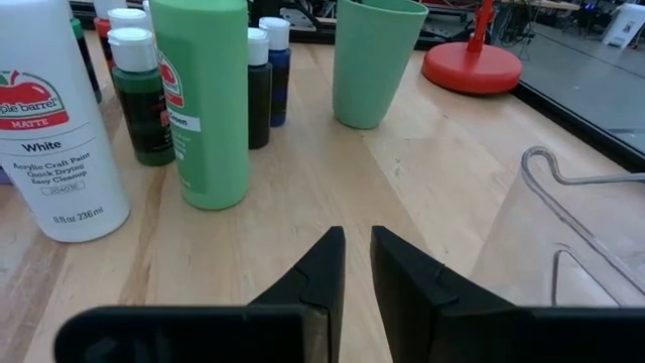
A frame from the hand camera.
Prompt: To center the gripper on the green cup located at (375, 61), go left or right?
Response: right

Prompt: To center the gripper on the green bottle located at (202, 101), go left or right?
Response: left

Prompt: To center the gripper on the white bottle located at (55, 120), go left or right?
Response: left

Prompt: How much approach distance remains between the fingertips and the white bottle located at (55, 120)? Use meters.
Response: approximately 0.057 meters

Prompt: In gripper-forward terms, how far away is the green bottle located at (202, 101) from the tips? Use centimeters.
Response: approximately 9.2 centimeters

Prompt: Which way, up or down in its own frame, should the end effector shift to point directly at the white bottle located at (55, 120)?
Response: up

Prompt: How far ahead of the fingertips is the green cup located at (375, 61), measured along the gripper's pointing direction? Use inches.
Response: approximately 8.8 inches

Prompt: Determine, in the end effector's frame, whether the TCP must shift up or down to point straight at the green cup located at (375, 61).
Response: up

